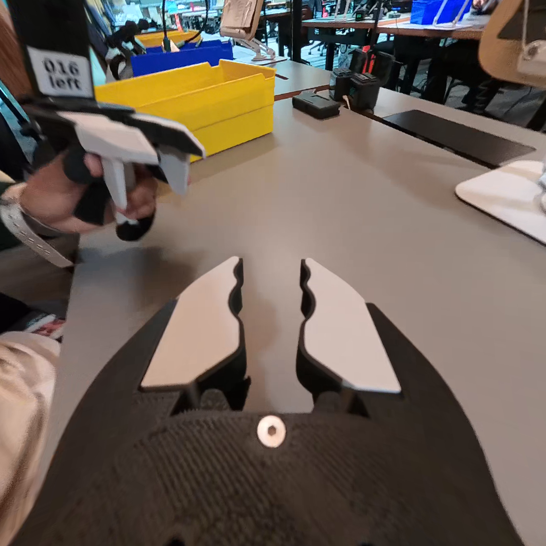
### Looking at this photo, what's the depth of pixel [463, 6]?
128.7 centimetres

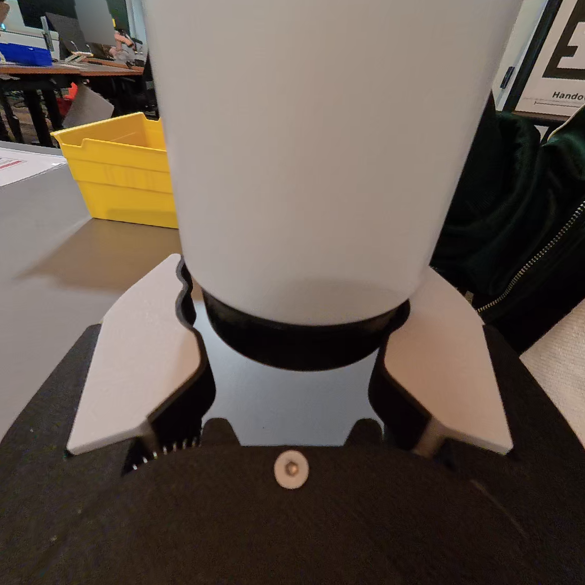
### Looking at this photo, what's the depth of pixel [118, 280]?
29.0 centimetres

